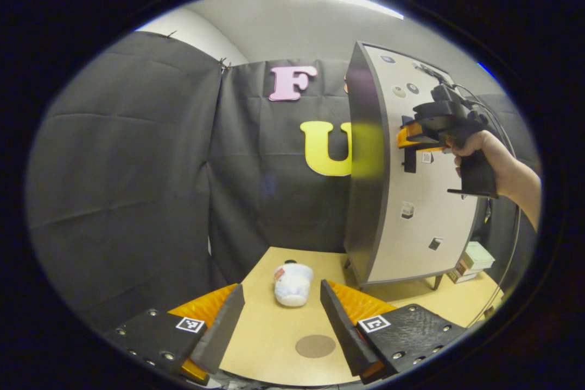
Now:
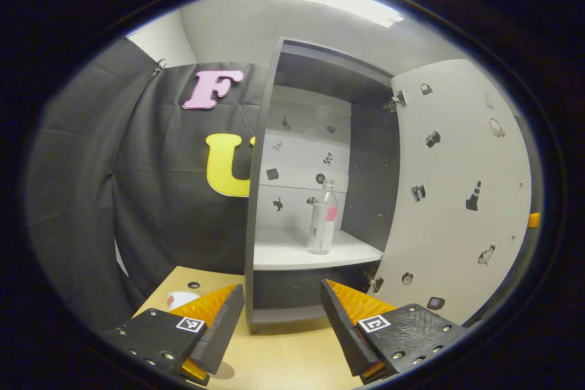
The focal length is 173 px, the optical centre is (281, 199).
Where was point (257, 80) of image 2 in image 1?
[330, 74]
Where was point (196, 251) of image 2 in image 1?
[293, 228]
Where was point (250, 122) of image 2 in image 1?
[336, 111]
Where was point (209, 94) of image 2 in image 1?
[291, 87]
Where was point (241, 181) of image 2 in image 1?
[339, 162]
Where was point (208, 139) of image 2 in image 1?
[302, 126]
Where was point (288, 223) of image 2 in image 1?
hidden
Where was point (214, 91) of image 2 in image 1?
[295, 85]
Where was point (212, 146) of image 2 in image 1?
[307, 132]
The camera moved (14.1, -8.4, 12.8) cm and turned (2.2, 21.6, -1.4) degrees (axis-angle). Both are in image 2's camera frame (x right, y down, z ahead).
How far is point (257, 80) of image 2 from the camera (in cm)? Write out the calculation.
Match in image 1: (330, 74)
Lens distortion: too large to triangulate
Depth by eye ≈ 75.1 cm
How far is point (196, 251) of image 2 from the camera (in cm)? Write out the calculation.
Match in image 1: (293, 228)
Lens distortion: too large to triangulate
Depth by eye ≈ 75.6 cm
